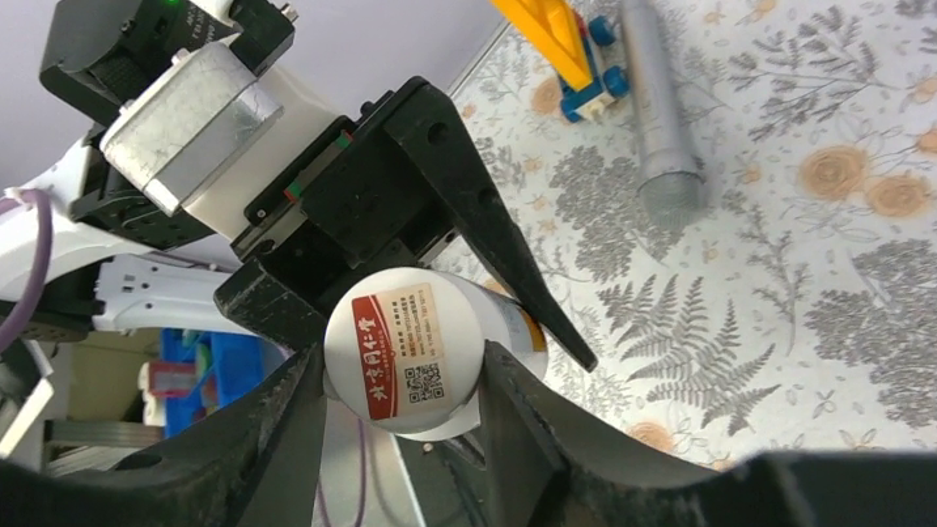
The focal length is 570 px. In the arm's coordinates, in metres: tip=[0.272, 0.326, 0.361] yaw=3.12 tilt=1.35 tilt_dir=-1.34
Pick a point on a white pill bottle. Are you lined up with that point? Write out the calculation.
White pill bottle: at (414, 323)
Where the gripper would land if lowered vertically: (810, 431)
Error right in the image ≈ 0.015 m, ignoring height (the point only appears left of the landing spot because of the viewpoint)
Error up in the image ≈ 0.001 m
Image right, in the arm's axes = (cos(yaw), sin(yaw)) = (cos(3.12), sin(3.12)) = (-1.000, 0.022)
Image up, in the arm's axes = (-sin(yaw), cos(yaw)) = (-0.022, -1.000)
Move = error right · image right + error up · image up = 0.015 · (-1.000, 0.022) + 0.001 · (-0.022, -1.000) = (-0.015, -0.001) m
Target = tip + move = (0.272, 0.326) + (-0.015, -0.001) = (0.257, 0.325) m
Distance to move = √((-0.015)² + (-0.001)²) = 0.015 m
Lined up (within 0.02 m)? 0.015 < 0.02, so yes
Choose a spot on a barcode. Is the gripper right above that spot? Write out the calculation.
Barcode: at (422, 375)
Where the gripper would land if lowered vertically: (810, 431)
Error right in the image ≈ 0.014 m, ignoring height (the point only appears left of the landing spot because of the viewpoint)
Error up in the image ≈ -0.011 m, ignoring height (the point only appears above the landing spot because of the viewpoint)
Image right, in the arm's axes = (cos(yaw), sin(yaw)) = (cos(3.12), sin(3.12)) = (-1.000, 0.022)
Image up, in the arm's axes = (-sin(yaw), cos(yaw)) = (-0.022, -1.000)
Move = error right · image right + error up · image up = 0.014 · (-1.000, 0.022) + (-0.011) · (-0.022, -1.000) = (-0.014, 0.011) m
Target = tip + move = (0.272, 0.326) + (-0.014, 0.011) = (0.258, 0.337) m
Distance to move = √((-0.014)² + 0.011²) = 0.018 m
Lined up (within 0.02 m)? 0.018 < 0.02, so yes
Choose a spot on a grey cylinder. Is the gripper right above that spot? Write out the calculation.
Grey cylinder: at (671, 179)
Where the gripper would land if lowered vertically: (810, 431)
Error right in the image ≈ -0.038 m
Error up in the image ≈ 0.186 m
Image right, in the arm's axes = (cos(yaw), sin(yaw)) = (cos(3.12), sin(3.12)) = (-1.000, 0.022)
Image up, in the arm's axes = (-sin(yaw), cos(yaw)) = (-0.022, -1.000)
Move = error right · image right + error up · image up = -0.038 · (-1.000, 0.022) + 0.186 · (-0.022, -1.000) = (0.034, -0.187) m
Target = tip + move = (0.272, 0.326) + (0.034, -0.187) = (0.306, 0.139) m
Distance to move = √(0.034² + (-0.187)²) = 0.190 m
Lined up (within 0.02 m)? 0.190 ≥ 0.02, so no
